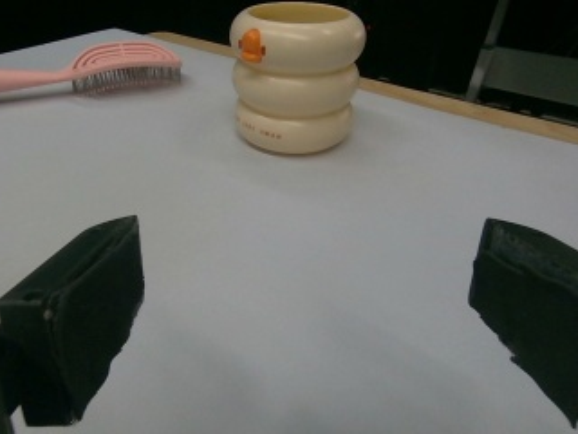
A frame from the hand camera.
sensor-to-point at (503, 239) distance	0.082m
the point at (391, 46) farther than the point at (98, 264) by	1.606m
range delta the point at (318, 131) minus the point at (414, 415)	0.145m
